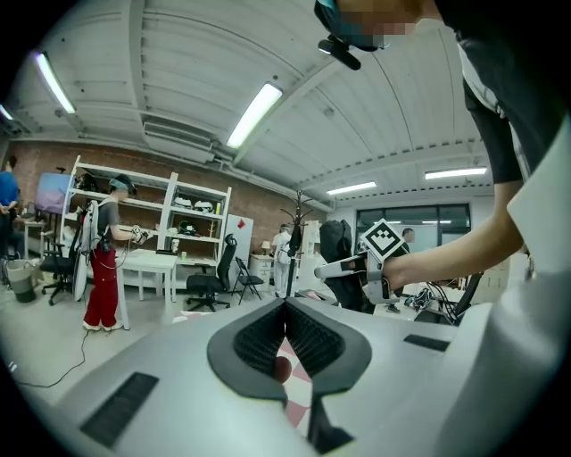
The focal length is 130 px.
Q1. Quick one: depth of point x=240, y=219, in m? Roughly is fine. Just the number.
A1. 2.55

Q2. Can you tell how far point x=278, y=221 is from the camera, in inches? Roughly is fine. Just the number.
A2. 151

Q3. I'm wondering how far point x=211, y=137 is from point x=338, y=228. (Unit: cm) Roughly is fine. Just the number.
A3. 276

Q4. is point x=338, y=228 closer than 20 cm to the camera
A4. Nope.

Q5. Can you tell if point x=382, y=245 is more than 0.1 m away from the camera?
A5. Yep.

